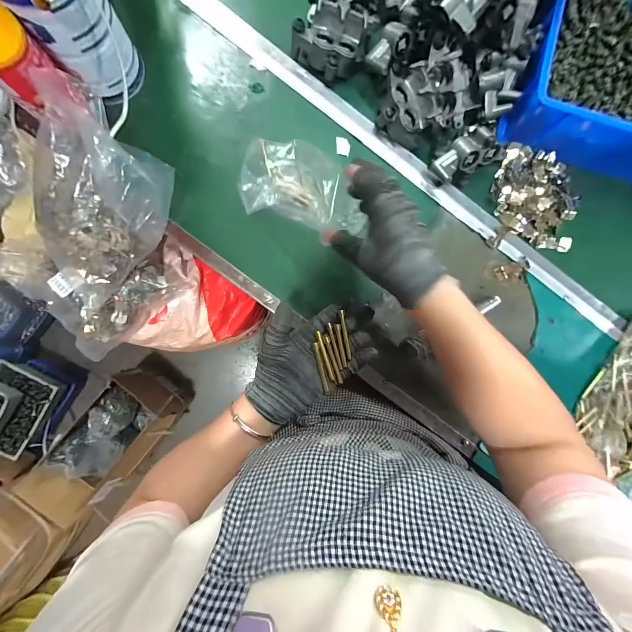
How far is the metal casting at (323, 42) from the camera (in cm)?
40.0
